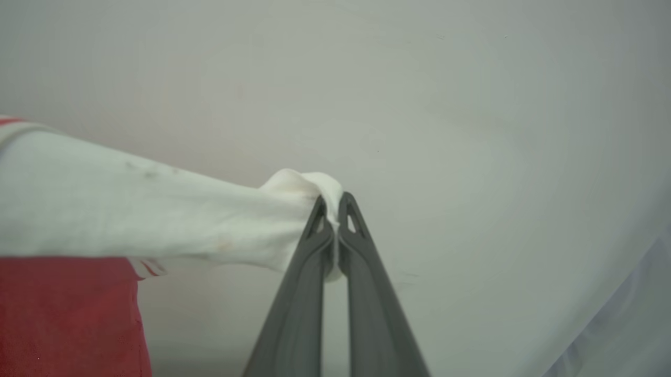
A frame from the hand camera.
<question>The point at (552,95) vs the point at (255,21): how much deeper into the scene is the first?
[1] 8 cm
[2] 14 cm</question>
<answer>1</answer>
<question>Could you work out the distance between the point at (603,174) and the point at (483,224)?
[1] 25 cm
[2] 107 cm
[3] 51 cm</question>
<answer>1</answer>
<question>What is the depth value of the point at (483,224)?
[1] 46 cm
[2] 79 cm</question>
<answer>1</answer>
<question>The point at (603,174) is it farther from camera than the point at (553,109)?
[1] No
[2] Yes</question>
<answer>2</answer>
<question>Pick the nearer of the point at (368,36) and the point at (508,270).
[1] the point at (368,36)
[2] the point at (508,270)</question>
<answer>1</answer>
